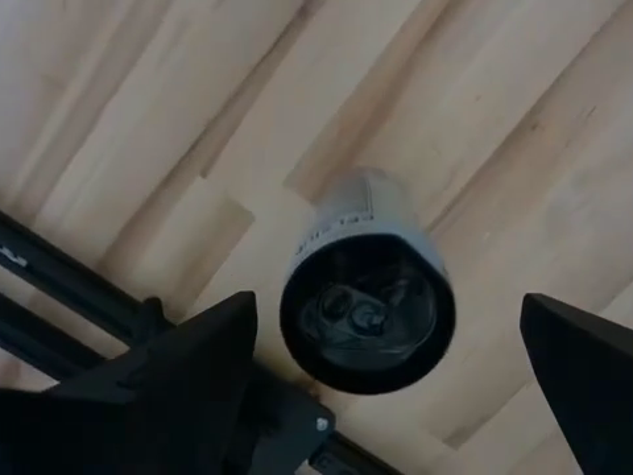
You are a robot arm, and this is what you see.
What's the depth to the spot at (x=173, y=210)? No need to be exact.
It's 291mm away.
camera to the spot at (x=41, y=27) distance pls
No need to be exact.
Approximately 268mm.
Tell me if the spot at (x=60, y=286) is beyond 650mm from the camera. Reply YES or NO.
NO
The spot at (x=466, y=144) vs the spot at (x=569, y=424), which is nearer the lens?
That's the spot at (x=569, y=424).
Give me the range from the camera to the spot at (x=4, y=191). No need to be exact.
Roughly 296mm.
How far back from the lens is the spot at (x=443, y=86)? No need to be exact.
Close to 257mm.
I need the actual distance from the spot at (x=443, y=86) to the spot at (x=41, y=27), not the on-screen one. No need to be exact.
Approximately 241mm.
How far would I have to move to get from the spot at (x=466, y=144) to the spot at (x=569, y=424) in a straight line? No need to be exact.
About 212mm.
